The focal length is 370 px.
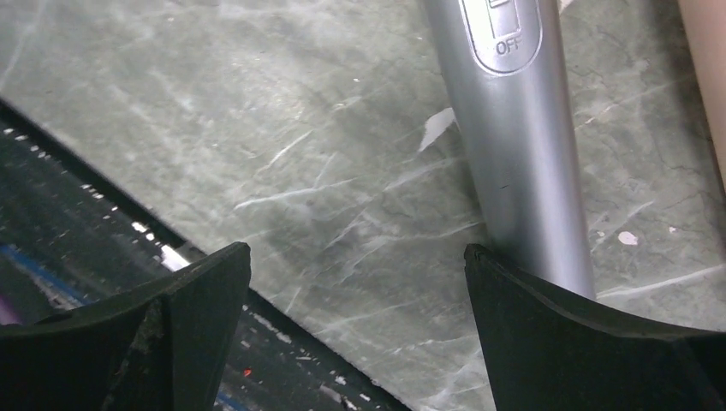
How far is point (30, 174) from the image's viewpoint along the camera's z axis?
16.6cm

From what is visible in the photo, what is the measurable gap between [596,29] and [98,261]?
23.2cm

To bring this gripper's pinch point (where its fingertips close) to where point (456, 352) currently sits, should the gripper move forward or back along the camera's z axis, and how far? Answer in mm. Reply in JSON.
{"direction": "forward", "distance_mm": 28}

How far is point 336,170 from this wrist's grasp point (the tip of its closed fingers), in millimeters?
33

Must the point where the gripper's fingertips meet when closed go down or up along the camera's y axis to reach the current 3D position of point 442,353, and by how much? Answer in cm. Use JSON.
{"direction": "down", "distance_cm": 5.3}

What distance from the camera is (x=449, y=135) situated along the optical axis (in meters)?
0.139

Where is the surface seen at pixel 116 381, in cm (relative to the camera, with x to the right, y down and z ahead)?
(-5.0, 3.5, 7.2)

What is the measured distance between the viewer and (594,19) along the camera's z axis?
4.67 inches

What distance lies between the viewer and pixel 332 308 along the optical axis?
176 millimetres

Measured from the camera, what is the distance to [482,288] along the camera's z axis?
0.411ft

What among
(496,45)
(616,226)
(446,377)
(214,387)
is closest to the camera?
(496,45)

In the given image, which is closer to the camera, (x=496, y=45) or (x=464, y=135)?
(x=496, y=45)

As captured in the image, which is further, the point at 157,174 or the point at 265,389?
the point at 265,389

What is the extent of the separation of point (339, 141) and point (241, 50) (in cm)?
4.9

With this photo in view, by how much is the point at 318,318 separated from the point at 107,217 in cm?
10.8

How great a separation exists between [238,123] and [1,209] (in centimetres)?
13.0

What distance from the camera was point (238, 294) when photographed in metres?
0.137

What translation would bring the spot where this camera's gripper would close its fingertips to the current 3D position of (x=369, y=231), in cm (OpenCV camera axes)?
(0.6, -0.7, 0.9)

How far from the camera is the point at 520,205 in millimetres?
117

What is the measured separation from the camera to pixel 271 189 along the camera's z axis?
0.512ft

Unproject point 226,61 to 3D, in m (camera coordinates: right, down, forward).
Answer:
(-0.054, -0.053, 0.138)

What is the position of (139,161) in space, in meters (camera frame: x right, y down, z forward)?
(-0.099, -0.018, 0.158)

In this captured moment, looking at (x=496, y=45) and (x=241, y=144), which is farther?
(x=241, y=144)

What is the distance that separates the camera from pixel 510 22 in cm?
9.4

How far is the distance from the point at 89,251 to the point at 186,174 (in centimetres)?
7.1

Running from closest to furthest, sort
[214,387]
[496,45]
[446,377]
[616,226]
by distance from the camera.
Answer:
[496,45], [214,387], [616,226], [446,377]

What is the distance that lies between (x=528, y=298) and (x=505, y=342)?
22 millimetres
